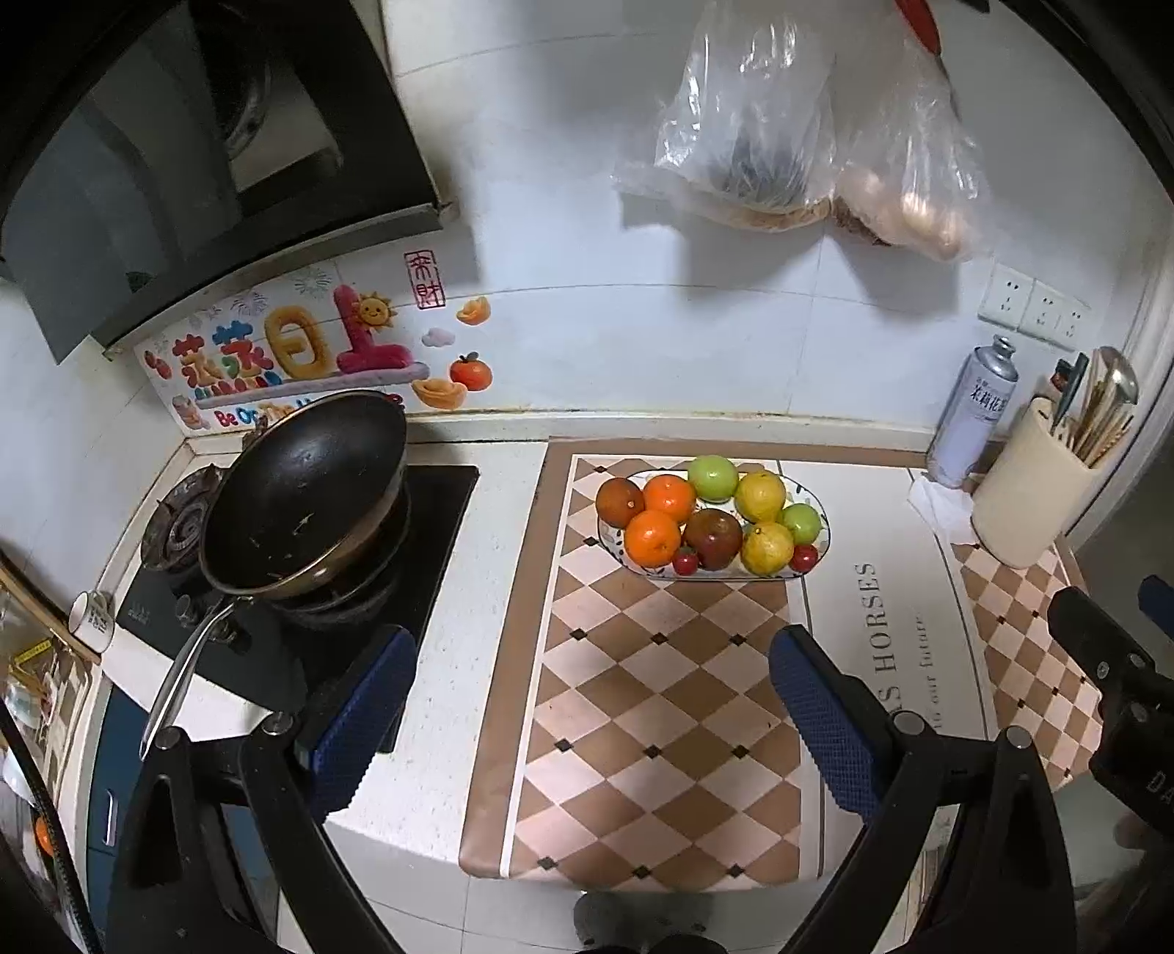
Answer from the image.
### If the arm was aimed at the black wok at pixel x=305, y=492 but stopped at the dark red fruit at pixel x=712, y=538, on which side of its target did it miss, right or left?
Right

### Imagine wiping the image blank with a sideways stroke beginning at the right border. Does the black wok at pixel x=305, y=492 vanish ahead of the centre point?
No

